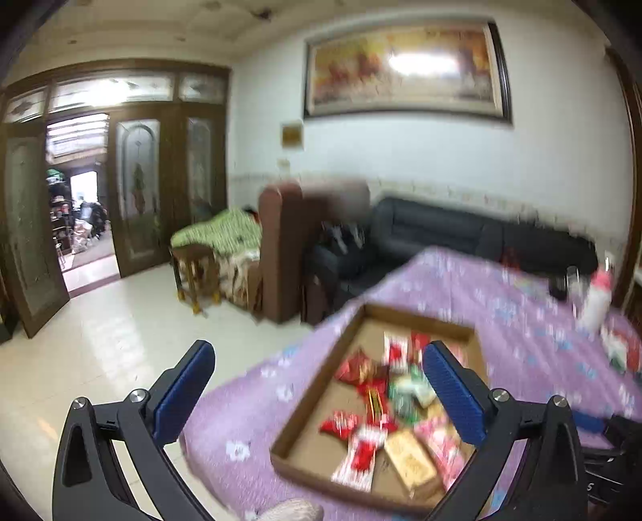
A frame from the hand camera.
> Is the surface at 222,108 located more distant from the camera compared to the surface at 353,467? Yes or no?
Yes
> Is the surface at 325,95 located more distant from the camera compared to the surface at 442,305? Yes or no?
Yes
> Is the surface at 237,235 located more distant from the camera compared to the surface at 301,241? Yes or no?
Yes
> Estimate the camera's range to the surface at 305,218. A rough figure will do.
1.4 m
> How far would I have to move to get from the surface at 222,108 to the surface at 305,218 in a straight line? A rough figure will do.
2.5 m
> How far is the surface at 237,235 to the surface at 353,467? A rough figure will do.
2.1 m
